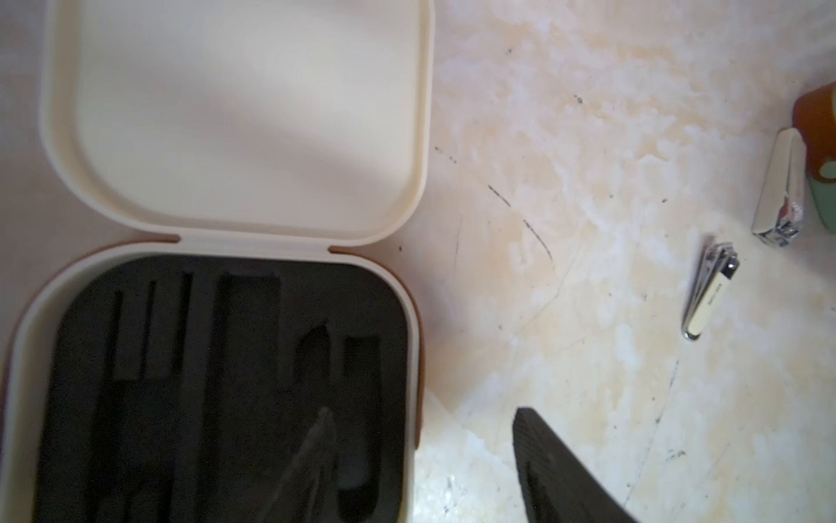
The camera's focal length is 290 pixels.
- to point at the cream case near [414, 340] how must the gripper move in left right and up down
- 3 mm left, then 13 mm up
- Is the black tray near [217, 384] less than 100 mm from the gripper's fingertips? (yes/no)
- Yes
- fingertips to the cream case near [414, 340], forward component along the gripper's axis only?
- Around 23 mm
- if the hand moves 100 mm straight ahead, does it still fall short of the small clipper near [710, 295]
(yes/no)
- No
